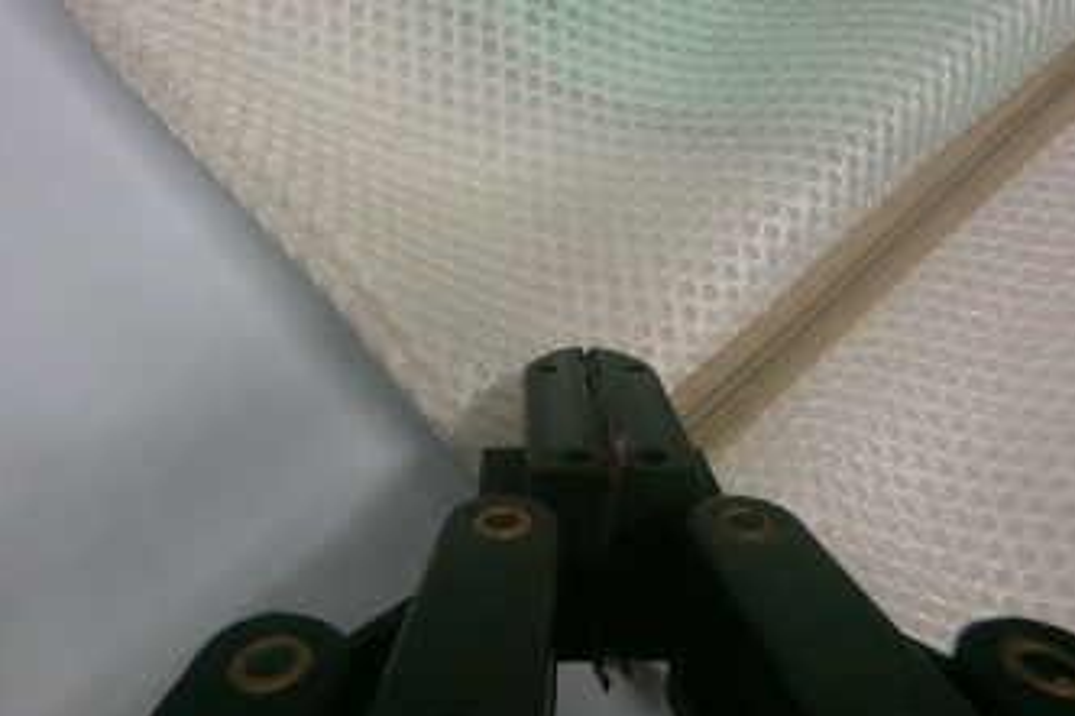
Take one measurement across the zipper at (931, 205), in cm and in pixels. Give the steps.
Actual size ≈ 1.4 cm
Edges: (908, 179), (953, 229)
Size in pixels = √((953 - 908)² + (229 - 179)²) = 67 px
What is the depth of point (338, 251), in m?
0.122
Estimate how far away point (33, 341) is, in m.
0.110
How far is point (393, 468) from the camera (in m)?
0.112
